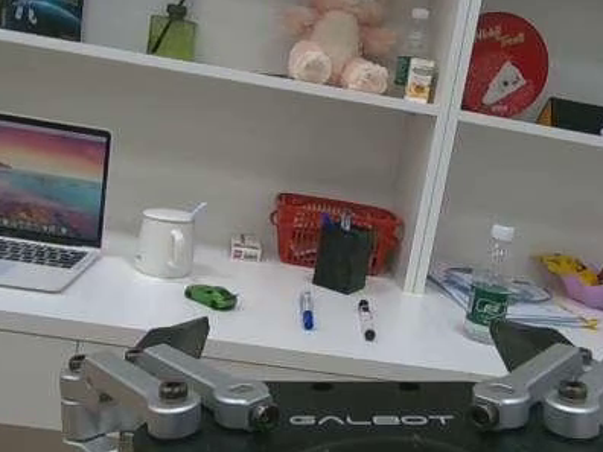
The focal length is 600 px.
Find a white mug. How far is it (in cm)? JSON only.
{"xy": [165, 256], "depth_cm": 93.1}
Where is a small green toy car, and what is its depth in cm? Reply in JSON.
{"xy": [218, 299], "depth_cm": 83.9}
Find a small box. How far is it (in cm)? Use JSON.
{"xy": [245, 248], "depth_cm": 113.0}
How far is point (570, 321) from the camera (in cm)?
105.8
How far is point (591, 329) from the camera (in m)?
1.07
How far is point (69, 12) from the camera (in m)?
1.16
